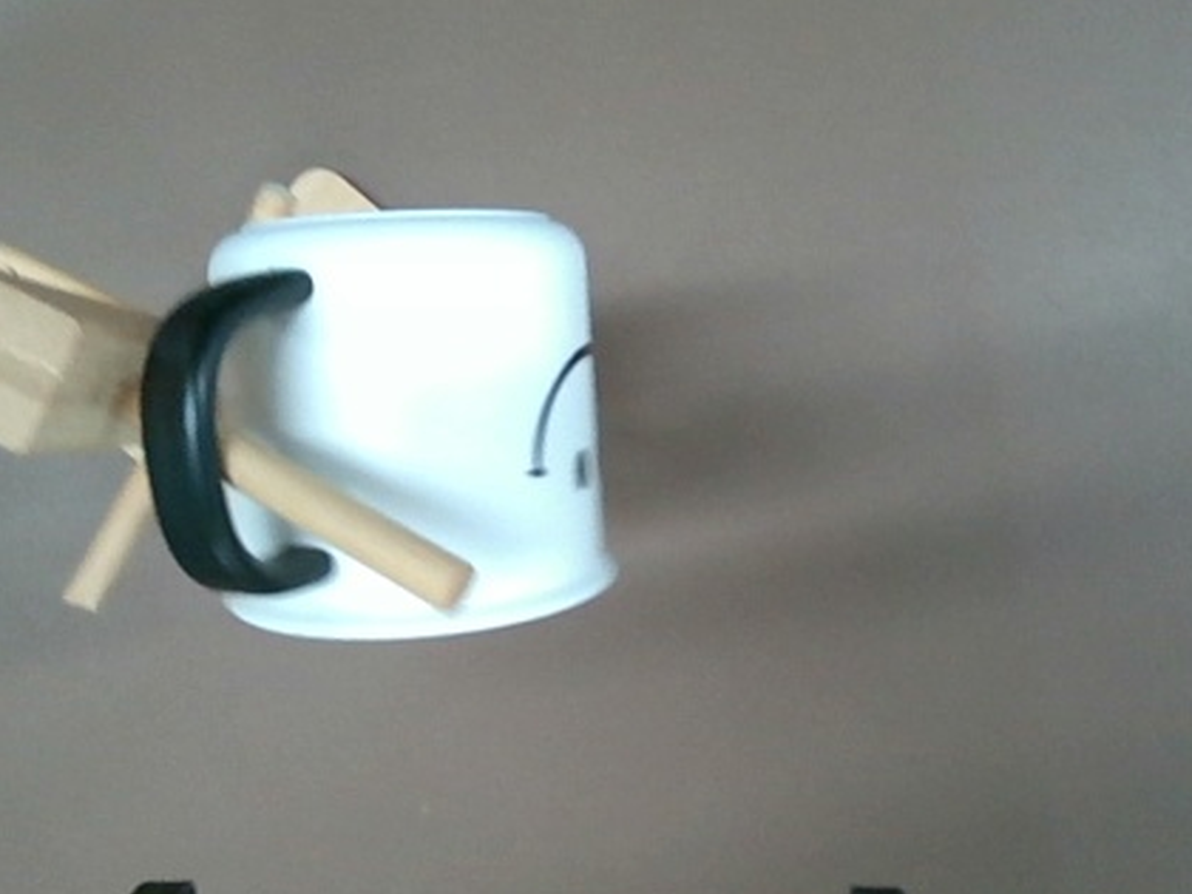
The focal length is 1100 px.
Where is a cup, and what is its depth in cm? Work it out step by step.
Location: (429, 378)
Endpoints: (398, 210), (423, 635)
Apparent size = sqrt((423 - 398)^2 + (635 - 210)^2) = 426 px
Actual size: about 8.5 cm
Depth = focal length * actual size / apparent size = 1100 * 8.5 / 426 = 21.9 cm
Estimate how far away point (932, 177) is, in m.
0.523
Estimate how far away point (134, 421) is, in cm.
21.4
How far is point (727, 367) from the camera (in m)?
0.528
